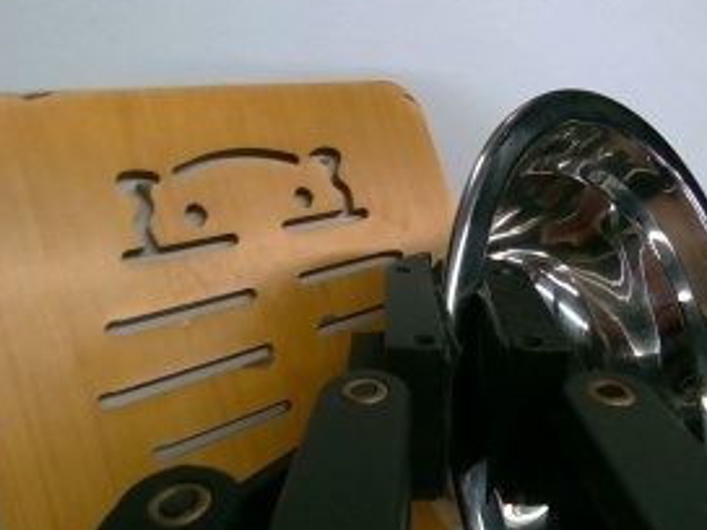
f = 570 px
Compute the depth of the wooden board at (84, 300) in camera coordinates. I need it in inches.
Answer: About 5.2 inches from the camera.
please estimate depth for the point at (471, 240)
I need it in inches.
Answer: 4.1 inches.
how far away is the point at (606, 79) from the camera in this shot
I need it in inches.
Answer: I'd estimate 10.4 inches.
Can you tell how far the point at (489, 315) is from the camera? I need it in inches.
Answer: Its depth is about 3.4 inches.
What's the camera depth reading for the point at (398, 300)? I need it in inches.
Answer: About 3.8 inches from the camera.
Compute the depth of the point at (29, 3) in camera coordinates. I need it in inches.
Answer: Close to 5.8 inches.
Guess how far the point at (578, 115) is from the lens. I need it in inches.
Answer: Somewhere near 6.1 inches.
